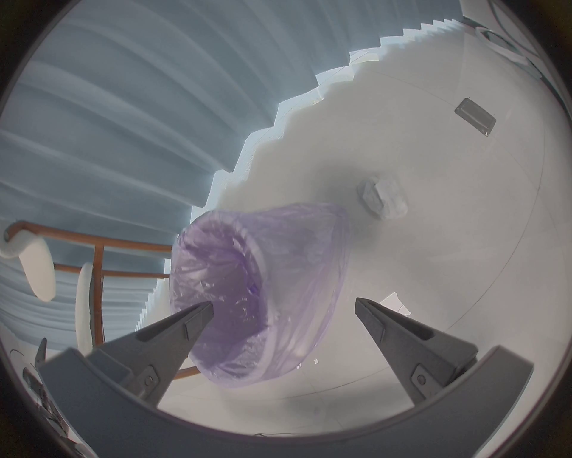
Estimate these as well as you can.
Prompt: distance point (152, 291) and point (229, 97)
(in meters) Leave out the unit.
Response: 1.162

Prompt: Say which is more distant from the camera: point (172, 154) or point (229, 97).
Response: point (172, 154)

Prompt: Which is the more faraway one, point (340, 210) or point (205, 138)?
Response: point (205, 138)

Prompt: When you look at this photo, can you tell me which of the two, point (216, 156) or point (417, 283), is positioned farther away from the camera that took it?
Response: point (216, 156)

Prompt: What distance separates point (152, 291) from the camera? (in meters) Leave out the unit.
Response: 0.792

